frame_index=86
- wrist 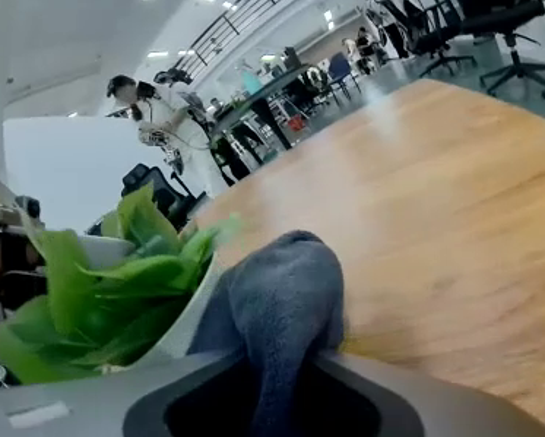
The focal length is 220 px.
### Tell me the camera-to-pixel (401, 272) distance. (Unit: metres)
0.154

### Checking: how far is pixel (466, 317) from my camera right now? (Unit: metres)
0.095

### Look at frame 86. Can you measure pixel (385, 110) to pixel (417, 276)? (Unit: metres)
0.509

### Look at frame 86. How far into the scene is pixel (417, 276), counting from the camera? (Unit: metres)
0.141

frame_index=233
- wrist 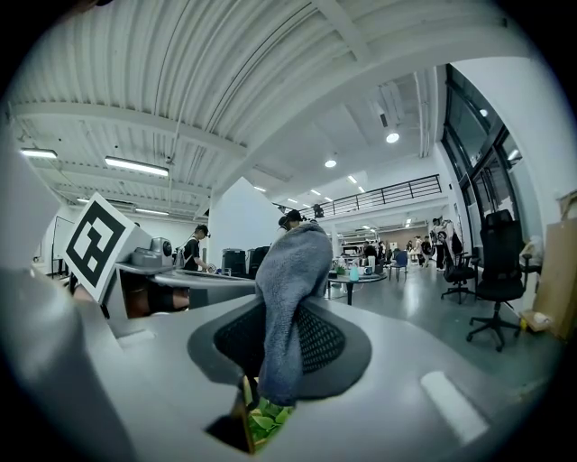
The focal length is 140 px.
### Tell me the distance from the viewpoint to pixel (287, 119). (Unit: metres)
1.249

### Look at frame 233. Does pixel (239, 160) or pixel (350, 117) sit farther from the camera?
pixel (350, 117)

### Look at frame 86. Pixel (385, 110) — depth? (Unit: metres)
0.495

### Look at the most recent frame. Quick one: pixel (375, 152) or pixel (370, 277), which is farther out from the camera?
pixel (375, 152)

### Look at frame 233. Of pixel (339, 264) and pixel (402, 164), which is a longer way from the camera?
pixel (402, 164)

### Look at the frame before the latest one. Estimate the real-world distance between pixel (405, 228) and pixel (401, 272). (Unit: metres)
0.052

